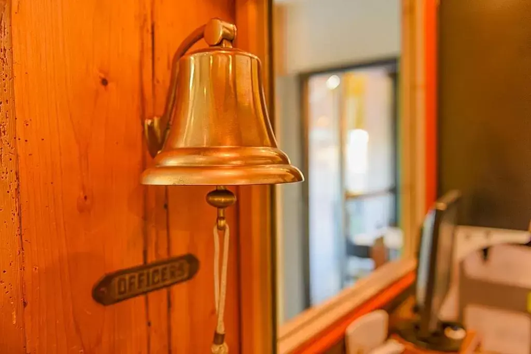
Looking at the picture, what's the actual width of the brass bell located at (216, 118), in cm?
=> 15.6 centimeters
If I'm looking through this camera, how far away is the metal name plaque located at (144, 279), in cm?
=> 72.8 centimeters
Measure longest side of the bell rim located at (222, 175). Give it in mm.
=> 145 millimeters
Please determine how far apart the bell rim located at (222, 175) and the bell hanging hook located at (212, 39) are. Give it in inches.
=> 5.8 inches
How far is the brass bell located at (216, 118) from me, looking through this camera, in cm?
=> 65.2 centimeters
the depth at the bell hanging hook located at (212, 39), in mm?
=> 668 millimeters
